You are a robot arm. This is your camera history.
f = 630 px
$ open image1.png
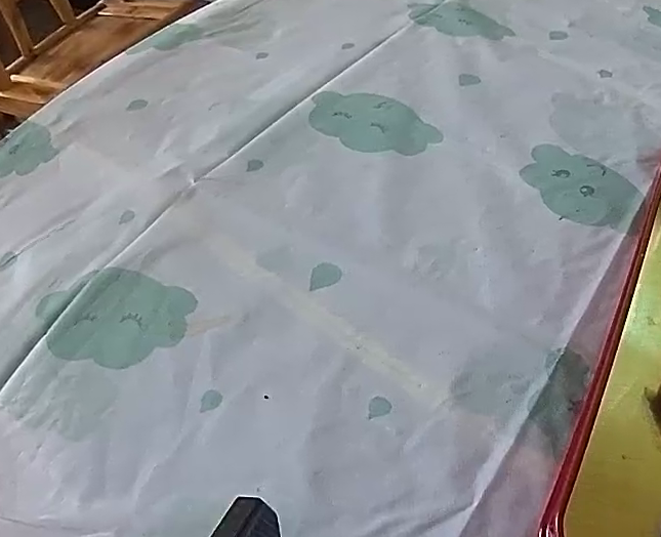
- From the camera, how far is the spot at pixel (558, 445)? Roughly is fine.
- 7 in
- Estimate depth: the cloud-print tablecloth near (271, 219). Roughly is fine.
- 10 in
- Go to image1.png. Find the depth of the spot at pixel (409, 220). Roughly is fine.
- 10 in
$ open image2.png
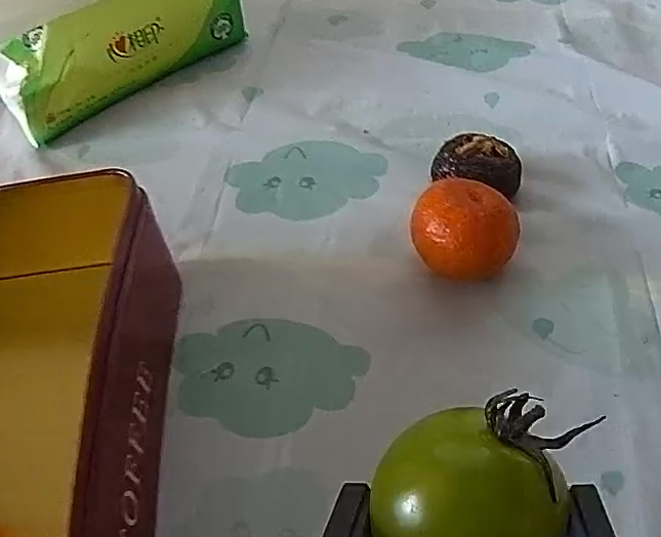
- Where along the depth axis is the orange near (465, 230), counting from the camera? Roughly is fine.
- 8 in
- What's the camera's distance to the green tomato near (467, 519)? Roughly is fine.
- 4 in
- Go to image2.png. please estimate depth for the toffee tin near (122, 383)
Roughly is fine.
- 7 in
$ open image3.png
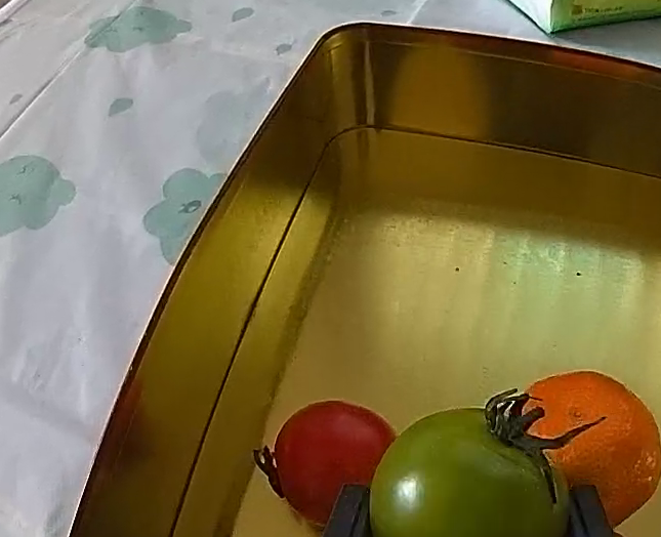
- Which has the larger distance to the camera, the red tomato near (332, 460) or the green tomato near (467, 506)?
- the red tomato
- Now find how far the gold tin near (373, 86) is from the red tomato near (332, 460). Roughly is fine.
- 5 in
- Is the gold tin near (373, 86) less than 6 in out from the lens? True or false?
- false
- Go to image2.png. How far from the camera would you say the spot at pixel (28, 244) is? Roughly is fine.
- 9 in
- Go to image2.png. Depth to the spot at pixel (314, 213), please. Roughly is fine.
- 10 in
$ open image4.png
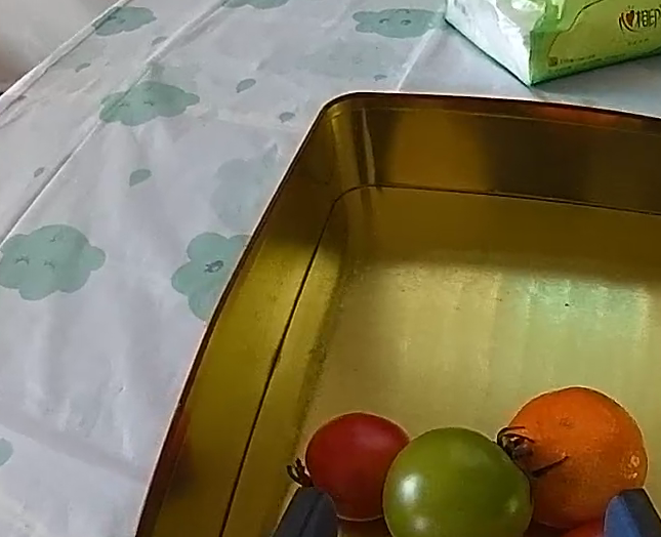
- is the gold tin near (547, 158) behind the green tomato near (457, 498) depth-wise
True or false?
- true
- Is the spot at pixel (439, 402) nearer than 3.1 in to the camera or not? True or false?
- false
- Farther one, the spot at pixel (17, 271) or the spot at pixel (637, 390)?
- the spot at pixel (17, 271)
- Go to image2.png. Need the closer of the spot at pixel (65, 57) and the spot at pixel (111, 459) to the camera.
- the spot at pixel (111, 459)
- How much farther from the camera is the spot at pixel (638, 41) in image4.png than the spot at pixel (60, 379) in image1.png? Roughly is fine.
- 3 in
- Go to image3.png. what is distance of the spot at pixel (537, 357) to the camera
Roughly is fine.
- 7 in
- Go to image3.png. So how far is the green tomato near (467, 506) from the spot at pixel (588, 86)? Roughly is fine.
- 6 in
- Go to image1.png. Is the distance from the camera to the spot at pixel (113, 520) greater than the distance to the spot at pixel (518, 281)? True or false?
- false
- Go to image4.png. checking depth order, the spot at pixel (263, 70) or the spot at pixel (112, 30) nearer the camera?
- the spot at pixel (263, 70)
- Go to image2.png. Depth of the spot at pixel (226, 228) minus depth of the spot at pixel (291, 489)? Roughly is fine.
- 3 in
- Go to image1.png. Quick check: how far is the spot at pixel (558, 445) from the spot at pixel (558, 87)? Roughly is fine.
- 8 in
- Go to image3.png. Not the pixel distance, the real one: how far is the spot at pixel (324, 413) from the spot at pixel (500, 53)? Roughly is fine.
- 5 in
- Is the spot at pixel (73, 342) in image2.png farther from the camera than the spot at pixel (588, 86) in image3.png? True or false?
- true
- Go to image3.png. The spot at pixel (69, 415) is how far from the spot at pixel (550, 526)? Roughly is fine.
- 6 in
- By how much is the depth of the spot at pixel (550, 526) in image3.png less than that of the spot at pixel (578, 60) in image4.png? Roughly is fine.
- 8 in
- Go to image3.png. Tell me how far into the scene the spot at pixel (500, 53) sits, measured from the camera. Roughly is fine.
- 8 in
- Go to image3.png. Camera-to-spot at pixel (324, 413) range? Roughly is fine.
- 6 in
